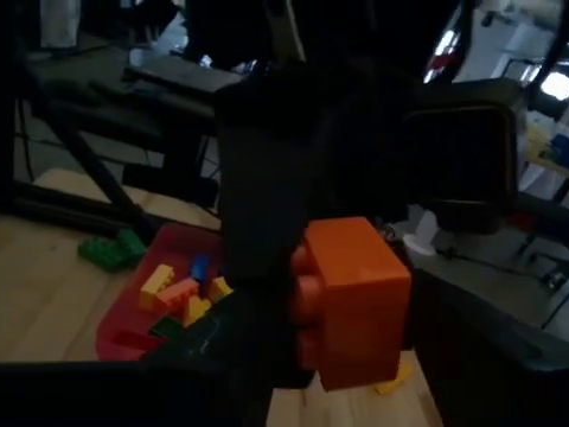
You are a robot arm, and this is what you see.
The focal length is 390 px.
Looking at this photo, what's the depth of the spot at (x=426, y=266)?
268.3 cm, roughly.

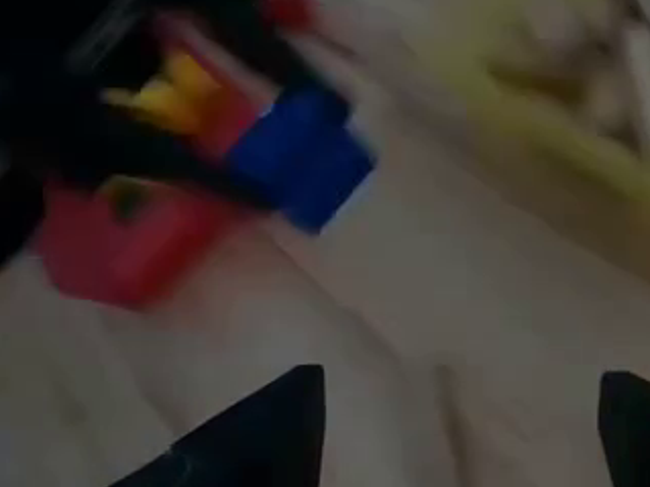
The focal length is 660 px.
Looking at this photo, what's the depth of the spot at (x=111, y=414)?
48.2 cm, roughly.

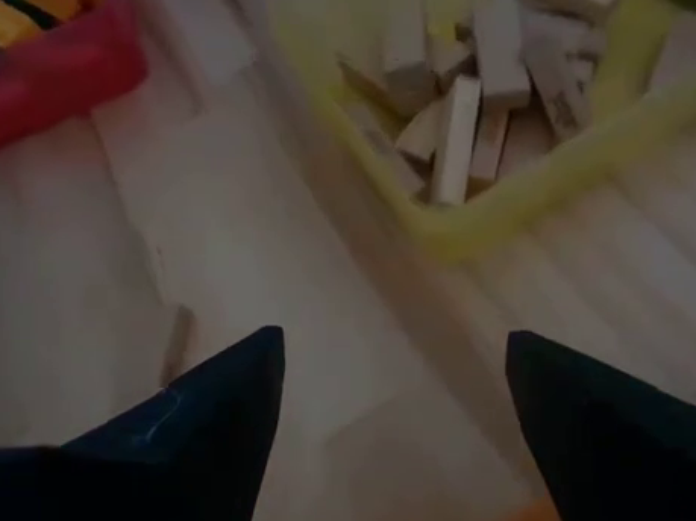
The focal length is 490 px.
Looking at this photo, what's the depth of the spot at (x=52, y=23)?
39.1 cm, roughly.

